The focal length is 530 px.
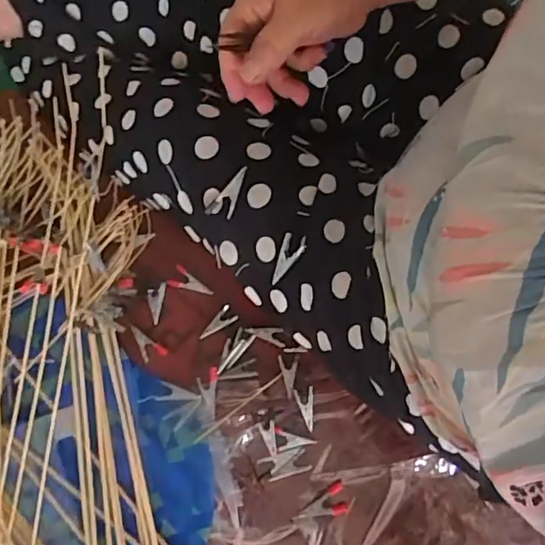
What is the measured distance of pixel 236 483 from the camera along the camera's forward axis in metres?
0.508

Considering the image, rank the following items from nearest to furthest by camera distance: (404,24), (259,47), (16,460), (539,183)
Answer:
(539,183)
(259,47)
(404,24)
(16,460)

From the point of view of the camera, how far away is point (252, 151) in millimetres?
429

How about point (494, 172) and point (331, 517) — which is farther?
point (331, 517)

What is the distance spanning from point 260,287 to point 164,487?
0.722 feet

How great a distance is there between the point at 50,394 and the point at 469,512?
42.0cm

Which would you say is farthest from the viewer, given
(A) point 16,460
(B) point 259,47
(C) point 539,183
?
(A) point 16,460

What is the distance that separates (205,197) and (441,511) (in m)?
0.366

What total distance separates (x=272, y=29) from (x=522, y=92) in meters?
0.162

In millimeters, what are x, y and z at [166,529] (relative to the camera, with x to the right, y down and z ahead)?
(-96, 235, 500)

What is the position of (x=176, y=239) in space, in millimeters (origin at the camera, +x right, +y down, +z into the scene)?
(-101, -35, 567)

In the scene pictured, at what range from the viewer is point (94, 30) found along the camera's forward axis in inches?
20.71

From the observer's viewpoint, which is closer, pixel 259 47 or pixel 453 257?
pixel 453 257

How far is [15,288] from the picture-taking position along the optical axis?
1.784ft

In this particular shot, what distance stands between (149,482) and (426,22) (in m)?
0.471

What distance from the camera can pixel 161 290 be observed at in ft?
1.819

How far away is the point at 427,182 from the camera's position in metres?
0.348

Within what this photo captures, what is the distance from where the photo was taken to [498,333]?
0.219 metres

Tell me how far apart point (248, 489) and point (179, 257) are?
0.240m

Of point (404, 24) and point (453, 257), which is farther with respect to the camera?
point (404, 24)

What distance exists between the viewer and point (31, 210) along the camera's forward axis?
52.1 cm

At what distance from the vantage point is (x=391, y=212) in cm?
37.3

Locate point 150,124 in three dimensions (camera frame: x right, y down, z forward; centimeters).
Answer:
(-10.2, -12.4, 44.8)
